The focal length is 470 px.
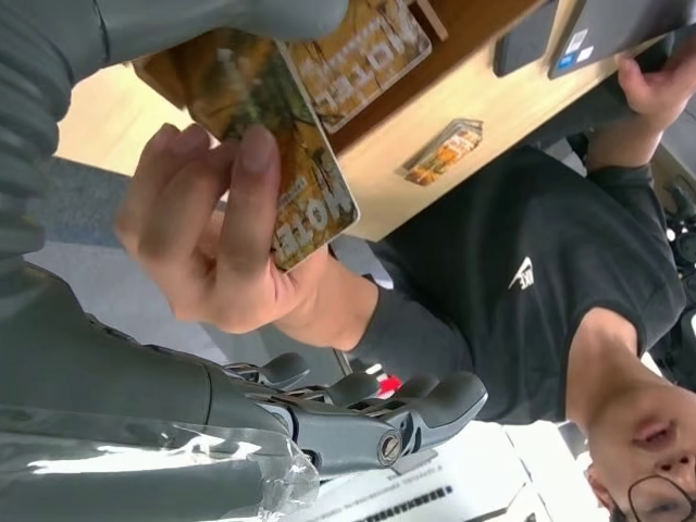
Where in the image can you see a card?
(285, 141)

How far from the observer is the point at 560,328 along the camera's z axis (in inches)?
22.05

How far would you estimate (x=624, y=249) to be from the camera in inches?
23.34

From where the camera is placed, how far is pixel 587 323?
1.836ft

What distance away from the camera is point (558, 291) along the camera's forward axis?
56.9cm

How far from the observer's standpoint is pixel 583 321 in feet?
1.839
